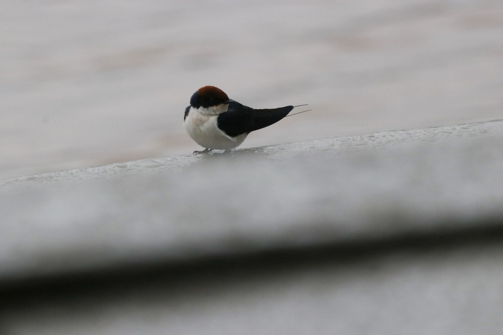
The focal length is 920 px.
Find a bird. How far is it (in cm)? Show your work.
Position in the image: (224, 120)
Endpoints: (183, 121), (305, 111)
Span in the image = √((305 - 183)² + (121 - 111)²) = 122 px
True span ≈ 10.5 cm
Depth = focal length × true span / span in the image = 920 × 10.5 / 122 = 79.2 cm
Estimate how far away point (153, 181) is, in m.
0.43
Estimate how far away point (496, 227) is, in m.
0.42
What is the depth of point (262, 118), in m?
0.81
